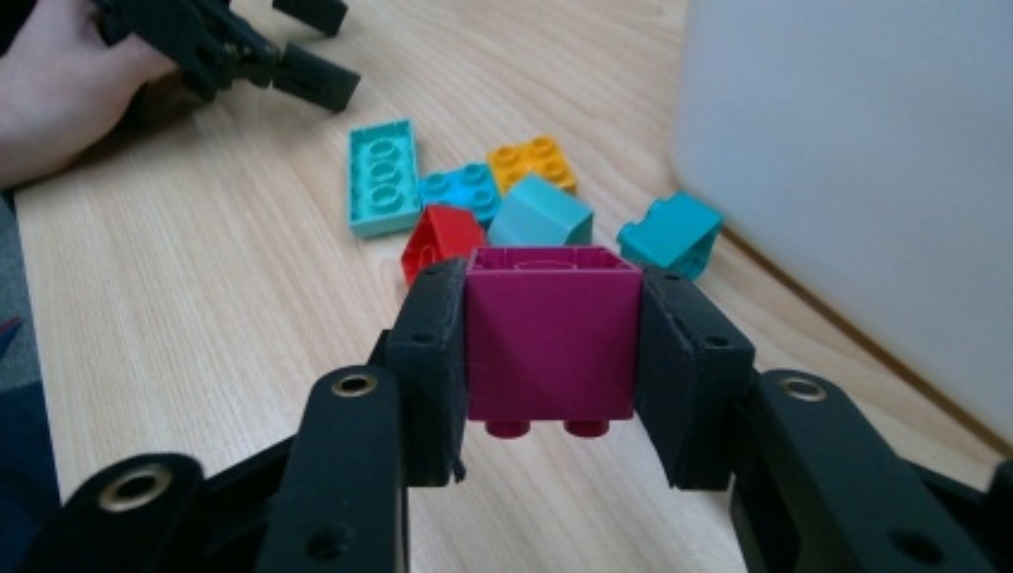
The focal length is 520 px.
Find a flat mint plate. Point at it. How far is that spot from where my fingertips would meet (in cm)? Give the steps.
Where the fingertips would meet: pixel (546, 316), depth ~ 11.2 cm
Flat mint plate: pixel (383, 175), depth ~ 24.4 cm
Ahead = object depth - fingertip depth = 24.4 - 11.2 = 13.2 cm
Right of the fingertips ~ -6.6 cm
Down from the fingertips ~ -5.9 cm
Straight-line distance = sqrt(ahead**2 + right**2 + down**2) = sqrt(13.2**2 + (-6.6)**2 + (-5.9)**2) = 15.9 cm
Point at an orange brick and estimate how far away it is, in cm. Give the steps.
Pixel: (533, 163)
Edge pixels: (488, 164), (567, 164)
Apparent size = 567 - 488 = 79 px
Physical size ~ 3.4 cm
Distance = focal length * physical size / apparent size = 520 * 3.4 / 79 = 22.4 cm
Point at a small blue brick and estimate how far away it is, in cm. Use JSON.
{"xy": [459, 187], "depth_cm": 21.7}
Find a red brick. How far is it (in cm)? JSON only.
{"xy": [440, 239], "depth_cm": 18.0}
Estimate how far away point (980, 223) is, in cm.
12.0
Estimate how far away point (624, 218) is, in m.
0.223
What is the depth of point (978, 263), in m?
0.125
